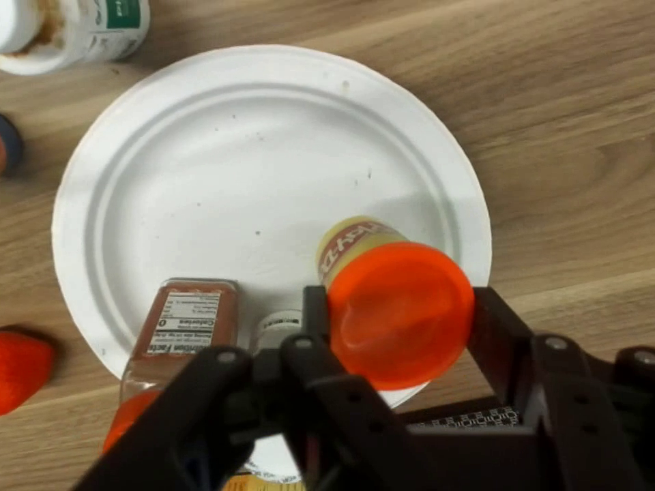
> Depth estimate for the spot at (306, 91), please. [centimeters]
21.8
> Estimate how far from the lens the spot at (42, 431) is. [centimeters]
32.1
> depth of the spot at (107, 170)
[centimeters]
23.0
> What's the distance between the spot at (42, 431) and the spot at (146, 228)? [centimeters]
17.2
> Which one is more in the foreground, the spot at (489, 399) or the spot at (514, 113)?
spot at (514, 113)
